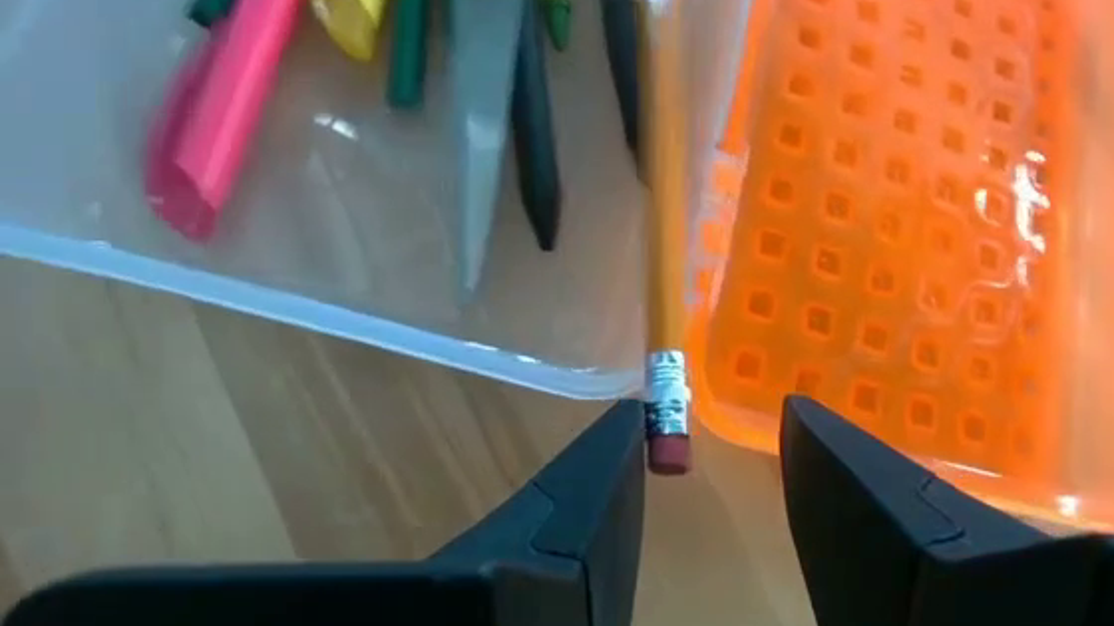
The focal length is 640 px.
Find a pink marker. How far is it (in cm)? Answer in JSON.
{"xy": [223, 84], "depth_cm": 14.2}
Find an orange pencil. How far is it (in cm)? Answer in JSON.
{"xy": [665, 126], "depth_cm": 15.6}
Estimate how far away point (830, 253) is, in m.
0.179
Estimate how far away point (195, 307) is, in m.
0.143
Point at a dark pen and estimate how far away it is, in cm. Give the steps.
Position in the image: (532, 100)
Opposite edges: (521, 23), (546, 248)
Size in the image = sqrt((546 - 521)**2 + (248 - 23)**2) = 226 px
Actual size ~ 5.6 cm
Distance from the camera = focal length * actual size / size in the image = 640 * 5.6 / 226 = 15.9 cm
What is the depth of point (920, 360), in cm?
17.8
